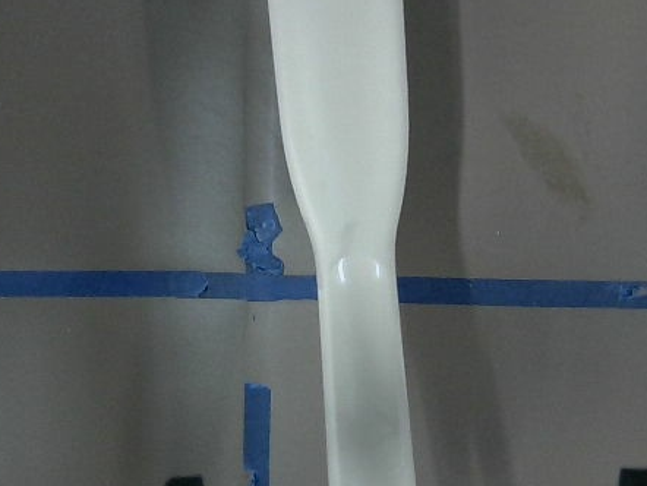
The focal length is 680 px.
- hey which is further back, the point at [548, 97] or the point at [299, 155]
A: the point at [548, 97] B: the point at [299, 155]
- A
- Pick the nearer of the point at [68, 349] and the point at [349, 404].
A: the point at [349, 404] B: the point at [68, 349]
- A
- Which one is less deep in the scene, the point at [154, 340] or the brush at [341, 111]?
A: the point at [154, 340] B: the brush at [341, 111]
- B
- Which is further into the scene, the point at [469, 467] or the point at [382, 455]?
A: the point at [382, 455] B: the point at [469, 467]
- B
